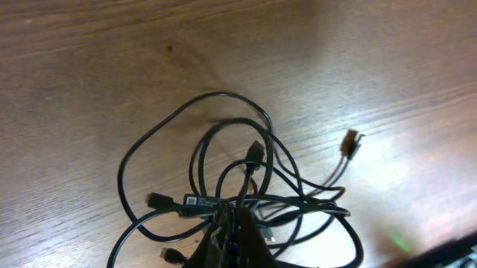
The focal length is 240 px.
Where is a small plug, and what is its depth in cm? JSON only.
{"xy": [352, 141], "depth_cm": 29.6}
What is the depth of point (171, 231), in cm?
26.9
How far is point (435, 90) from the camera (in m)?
0.305
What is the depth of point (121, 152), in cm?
22.1
